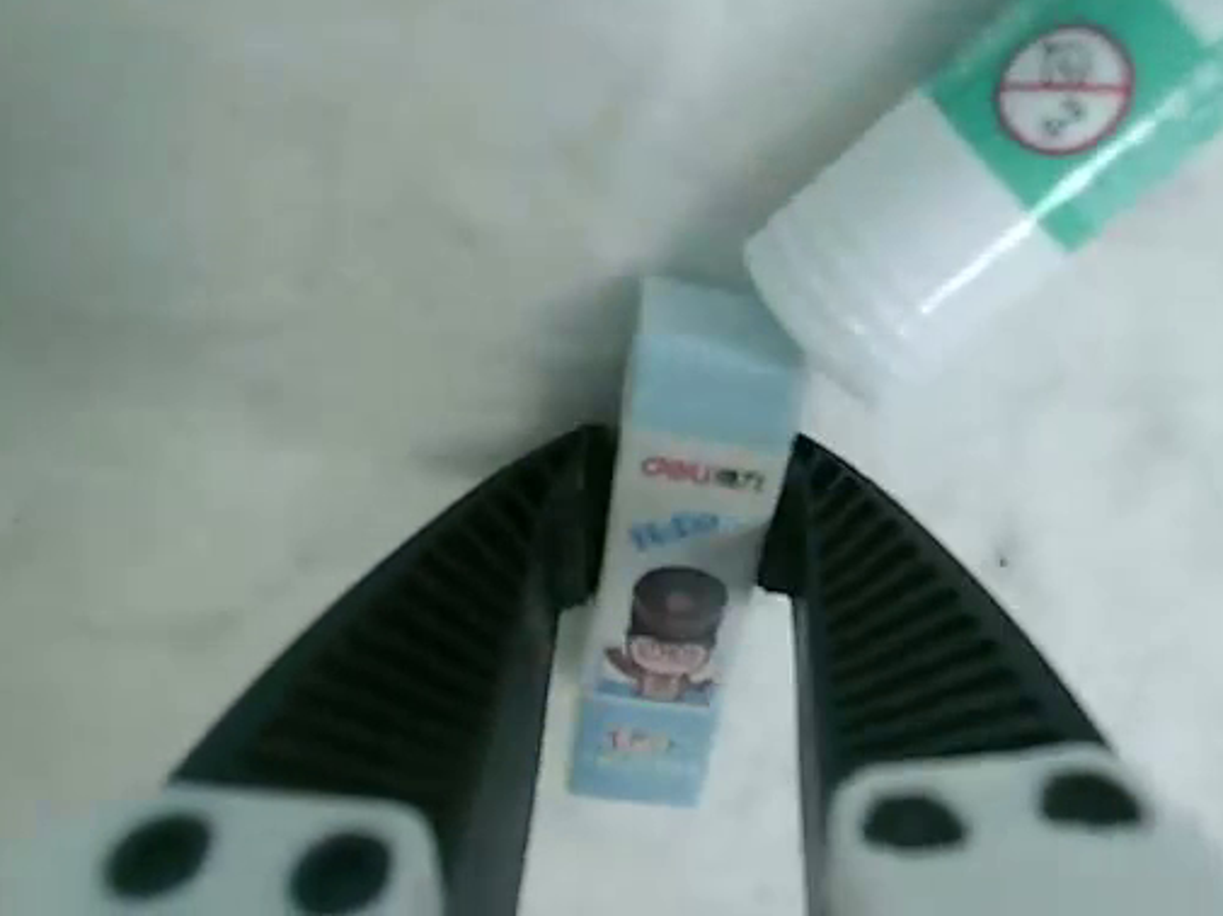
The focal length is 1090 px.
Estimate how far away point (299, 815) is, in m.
0.074
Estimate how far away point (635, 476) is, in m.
0.125
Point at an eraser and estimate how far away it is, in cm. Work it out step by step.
Location: (681, 556)
Opposite edges: (608, 535), (756, 558)
Apparent size = sqrt((756 - 608)**2 + (558 - 535)**2) = 150 px
Real size ~ 1.8 cm
Depth = focal length * real size / apparent size = 1090 * 1.8 / 150 = 13.1 cm
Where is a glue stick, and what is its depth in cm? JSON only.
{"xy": [1074, 93], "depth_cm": 11.2}
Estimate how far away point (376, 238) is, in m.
0.134
